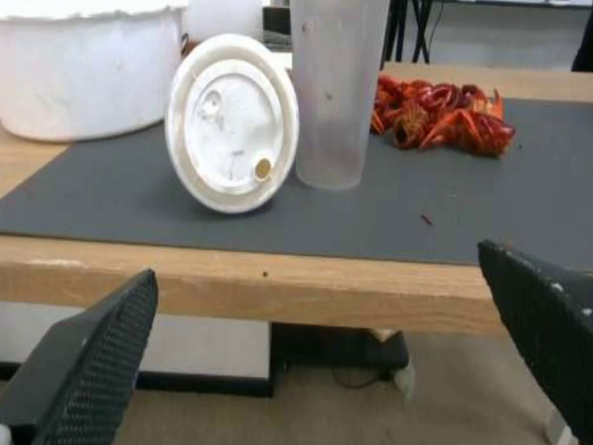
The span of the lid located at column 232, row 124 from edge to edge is 86 millimetres.
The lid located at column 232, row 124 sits 249 millimetres from the camera.
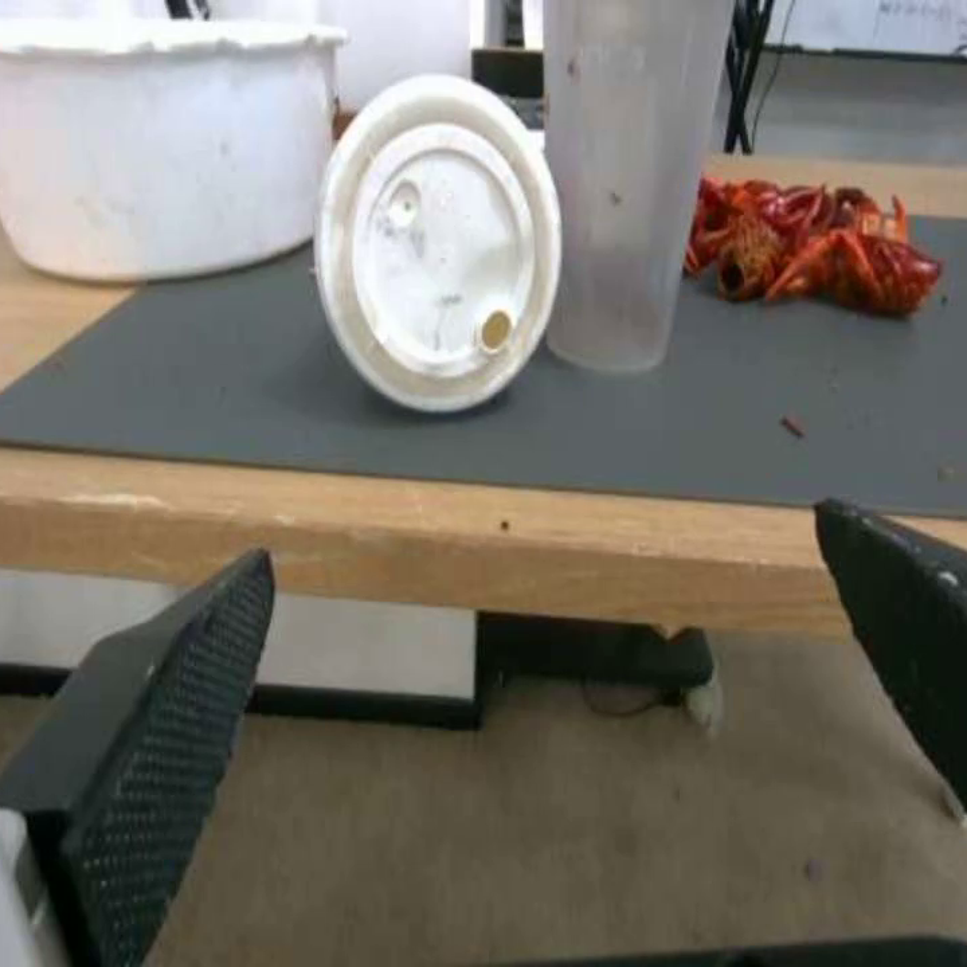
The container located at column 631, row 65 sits 232 millimetres from the camera.
